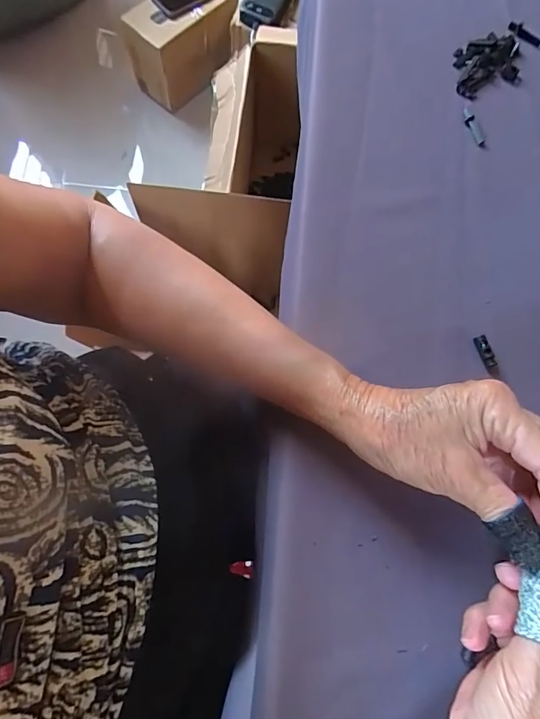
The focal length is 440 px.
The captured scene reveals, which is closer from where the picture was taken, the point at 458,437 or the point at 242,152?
the point at 458,437

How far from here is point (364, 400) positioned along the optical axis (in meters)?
0.243

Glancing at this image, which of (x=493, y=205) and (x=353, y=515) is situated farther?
(x=493, y=205)

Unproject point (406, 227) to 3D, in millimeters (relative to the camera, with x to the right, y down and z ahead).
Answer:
(112, -107, 354)

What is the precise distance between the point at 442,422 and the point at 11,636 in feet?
0.722

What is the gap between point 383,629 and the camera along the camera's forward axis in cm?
27.1

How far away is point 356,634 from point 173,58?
1.069 metres

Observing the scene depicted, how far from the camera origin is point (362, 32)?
0.422 meters

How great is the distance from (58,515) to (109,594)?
5.8cm

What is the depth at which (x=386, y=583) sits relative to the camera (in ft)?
0.915

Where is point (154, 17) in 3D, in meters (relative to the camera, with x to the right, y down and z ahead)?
(-0.239, -0.711, 0.921)

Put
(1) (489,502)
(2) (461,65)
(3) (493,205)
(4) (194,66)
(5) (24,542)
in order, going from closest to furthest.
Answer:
(5) (24,542), (1) (489,502), (3) (493,205), (2) (461,65), (4) (194,66)

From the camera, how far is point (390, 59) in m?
0.411

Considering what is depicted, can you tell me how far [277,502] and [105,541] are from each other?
10.9cm

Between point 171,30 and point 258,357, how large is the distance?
0.966 meters

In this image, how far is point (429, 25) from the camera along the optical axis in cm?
41.7

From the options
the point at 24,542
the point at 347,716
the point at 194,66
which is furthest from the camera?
the point at 194,66

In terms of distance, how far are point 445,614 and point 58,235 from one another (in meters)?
0.334

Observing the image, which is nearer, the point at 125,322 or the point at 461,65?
the point at 125,322

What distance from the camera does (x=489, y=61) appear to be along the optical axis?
0.405 m

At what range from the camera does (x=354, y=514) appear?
28.8 centimetres

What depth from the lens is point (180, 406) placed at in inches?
16.07

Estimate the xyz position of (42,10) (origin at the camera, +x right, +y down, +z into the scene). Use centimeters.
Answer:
(-51.4, -79.2, 101.1)
